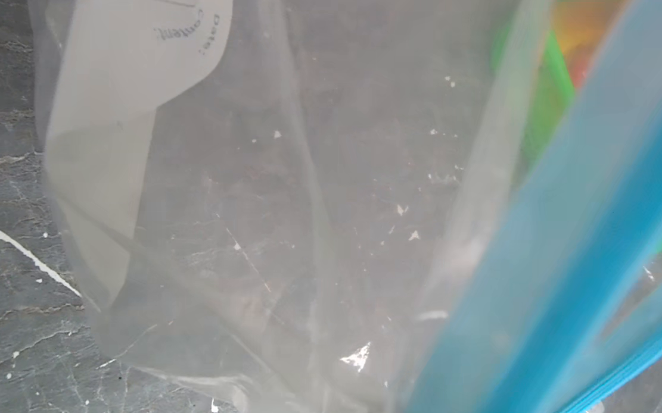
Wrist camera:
The z-distance from the camera to the spot at 46,100 is 26.0 cm.
The spot at 210,387 lies at a distance from the spot at 127,388 of about 4.3 cm.
As for the spot at 653,412 and the spot at 388,394, the farther away is the spot at 653,412.
The camera sees the spot at 61,336 at a depth of 25.2 cm.
